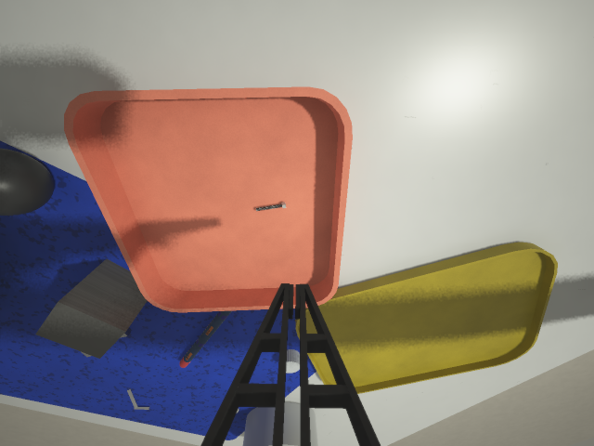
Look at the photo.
Depth check: is the ball at pixel <22, 183> in front of the spot at pixel <384, 283> from the camera's point of view?

yes

Camera-to-block at pixel <95, 310> range in inches?

Estimated at 7 in.

Is the bolt at pixel <272, 206> less than 4 in away from where the picture was taken?

no

How big is the depth gap between the cap at pixel <292, 360> and the spot at pixel <185, 28> in inches?

Roughly 5 in.

How far does the ball at pixel <22, 183> sit from the tray at pixel <213, 187> in inches?

That's roughly 4 in.

